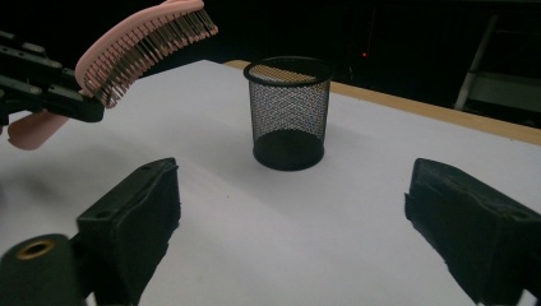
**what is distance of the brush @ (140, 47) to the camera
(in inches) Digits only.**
8.1

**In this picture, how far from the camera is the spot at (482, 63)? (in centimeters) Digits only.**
134.7

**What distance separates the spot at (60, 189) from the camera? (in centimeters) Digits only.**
27.9

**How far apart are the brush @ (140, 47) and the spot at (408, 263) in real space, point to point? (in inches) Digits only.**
10.0

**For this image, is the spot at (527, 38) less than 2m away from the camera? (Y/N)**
Y

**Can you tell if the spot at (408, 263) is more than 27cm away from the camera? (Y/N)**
N

